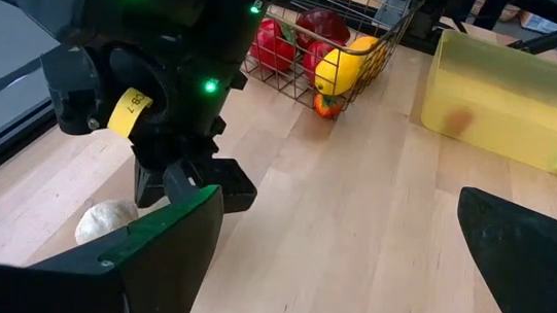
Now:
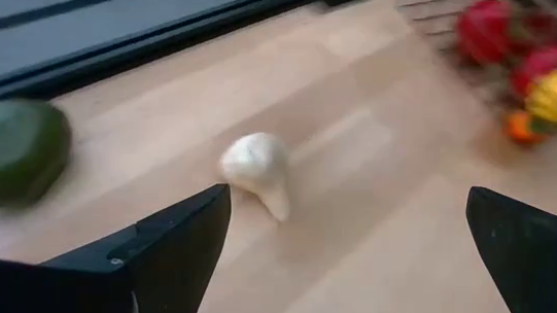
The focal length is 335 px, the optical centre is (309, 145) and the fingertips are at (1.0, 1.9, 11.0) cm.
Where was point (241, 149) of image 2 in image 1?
[87, 220]
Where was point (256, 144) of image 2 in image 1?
[100, 211]
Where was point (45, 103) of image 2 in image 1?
out of view
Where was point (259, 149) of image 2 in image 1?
[103, 214]
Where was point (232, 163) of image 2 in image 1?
[80, 234]
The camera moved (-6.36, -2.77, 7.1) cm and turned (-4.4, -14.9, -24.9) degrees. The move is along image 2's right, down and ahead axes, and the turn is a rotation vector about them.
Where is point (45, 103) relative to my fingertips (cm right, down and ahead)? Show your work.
Same point in image 1: out of view, so can't triangulate
Estimated depth ≈ 21.9 cm
Right of the camera ≈ -17.5 cm
Down from the camera ≈ -2.8 cm
From the fingertips = (right, down, depth) - fingertips = (-17.5, -2.8, 21.9) - (1.0, 1.9, 11.0) = (-18.5, -4.7, 10.9) cm
Would the fingertips close on that exact spot? no
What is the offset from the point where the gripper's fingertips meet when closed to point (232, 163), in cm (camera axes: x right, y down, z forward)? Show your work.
Same point in image 1: (80, 234)
Lens distortion: too large to triangulate
Estimated depth ≈ 23.4 cm
Right of the camera = (x - centre x) · depth / focal length = (232 - 309) · 23.4 / 335 = -5.4 cm
Down from the camera = (y - centre y) · depth / focal length = (163 - 145) · 23.4 / 335 = 1.3 cm
From the fingertips = (right, down, depth) - fingertips = (-5.4, 1.3, 23.4) - (1.0, 1.9, 11.0) = (-6.4, -0.6, 12.4) cm
Would the fingertips close on that exact spot? no
